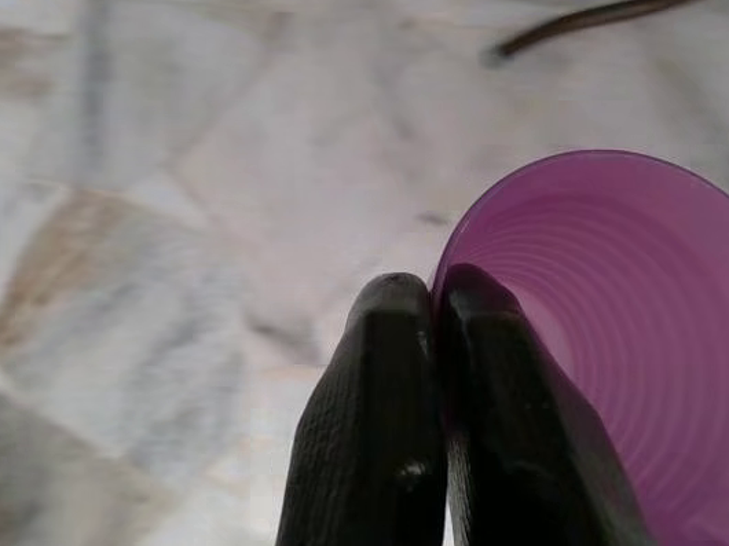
Prompt: Answer this for the image: the surface at [455, 242] closer to the camera than the purple plastic cup near [644, 352]? Write 1 for yes and 0 for no.
Response: 1

Prompt: Find the distance between the surface at [259, 164] and the camera. Roughly is fine.
Response: 0.78 metres

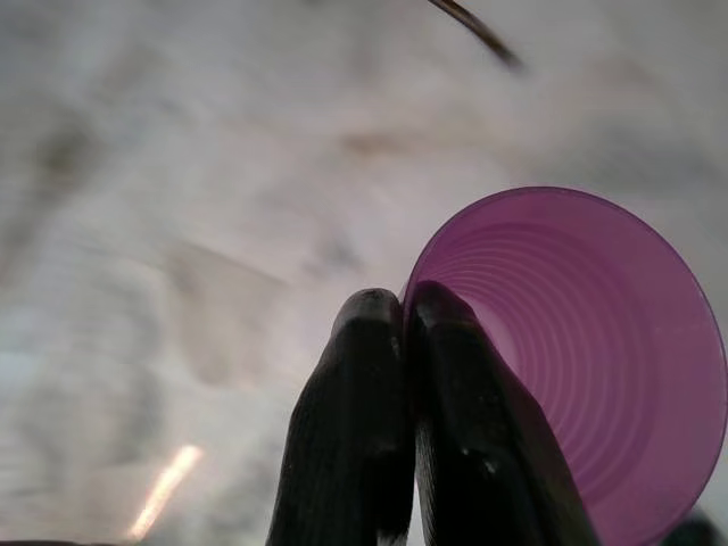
Prompt: Answer this for the image: the surface at [300, 306] closer to the camera than the purple plastic cup near [593, 353]? Write 1 for yes and 0 for no.
Response: 0

Prompt: Find the distance between the surface at [637, 156] and the camera. Roughly is fine.
Response: 0.81 metres

